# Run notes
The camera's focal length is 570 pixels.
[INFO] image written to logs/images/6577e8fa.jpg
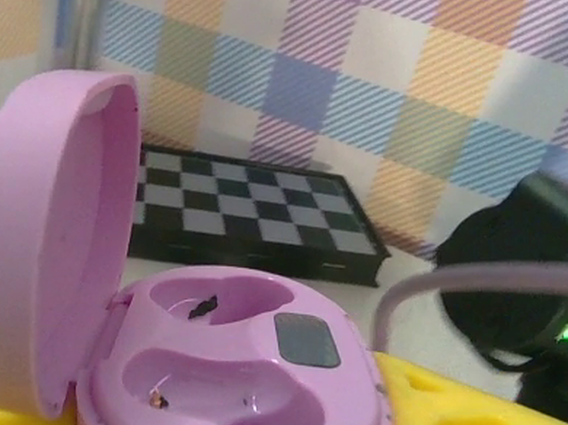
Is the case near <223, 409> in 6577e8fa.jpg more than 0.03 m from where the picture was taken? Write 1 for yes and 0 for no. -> 1
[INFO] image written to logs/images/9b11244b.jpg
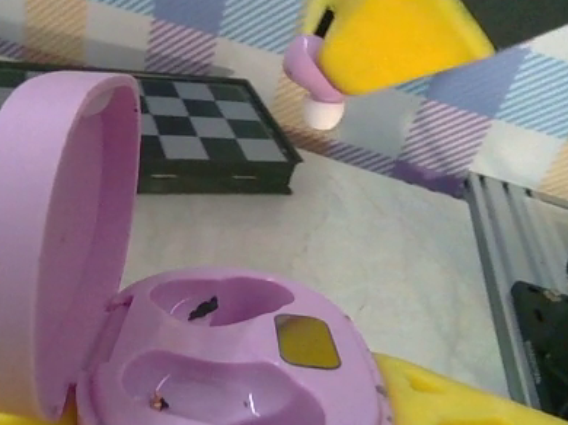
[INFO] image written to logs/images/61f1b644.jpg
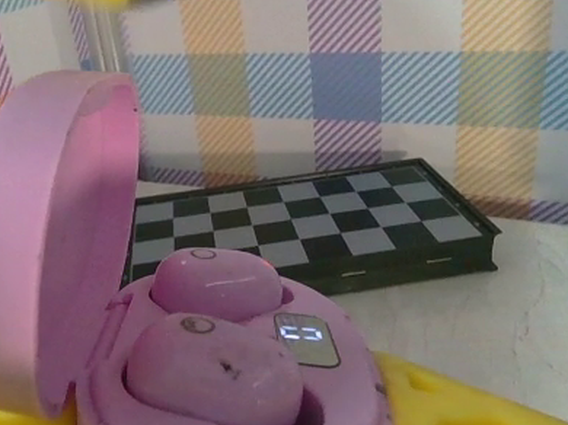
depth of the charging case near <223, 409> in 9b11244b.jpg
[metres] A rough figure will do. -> 0.07 m
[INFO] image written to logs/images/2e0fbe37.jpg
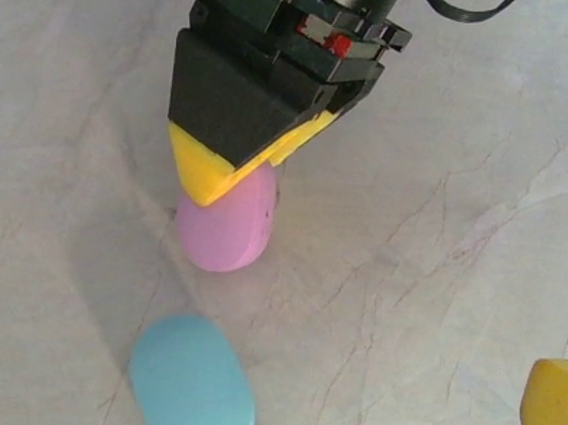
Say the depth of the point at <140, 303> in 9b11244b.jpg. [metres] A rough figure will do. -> 0.09 m
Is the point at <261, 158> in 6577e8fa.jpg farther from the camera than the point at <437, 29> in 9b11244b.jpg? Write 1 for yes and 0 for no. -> 1
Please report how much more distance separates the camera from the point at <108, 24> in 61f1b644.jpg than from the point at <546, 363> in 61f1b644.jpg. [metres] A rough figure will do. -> 0.30 m
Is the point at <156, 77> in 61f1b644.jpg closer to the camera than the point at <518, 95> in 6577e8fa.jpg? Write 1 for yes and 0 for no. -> 0
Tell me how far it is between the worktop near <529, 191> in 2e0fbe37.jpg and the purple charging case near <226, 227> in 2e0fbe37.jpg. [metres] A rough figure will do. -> 0.16 m
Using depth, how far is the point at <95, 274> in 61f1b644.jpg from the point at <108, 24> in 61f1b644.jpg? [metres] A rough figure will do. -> 0.75 m
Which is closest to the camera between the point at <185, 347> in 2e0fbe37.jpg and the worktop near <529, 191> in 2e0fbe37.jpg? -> The point at <185, 347> in 2e0fbe37.jpg
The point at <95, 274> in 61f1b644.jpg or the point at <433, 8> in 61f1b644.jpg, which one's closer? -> The point at <95, 274> in 61f1b644.jpg
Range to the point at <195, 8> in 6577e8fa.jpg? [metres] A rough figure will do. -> 0.76 m
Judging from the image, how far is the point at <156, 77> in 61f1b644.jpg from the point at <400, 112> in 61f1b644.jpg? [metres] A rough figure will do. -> 0.34 m
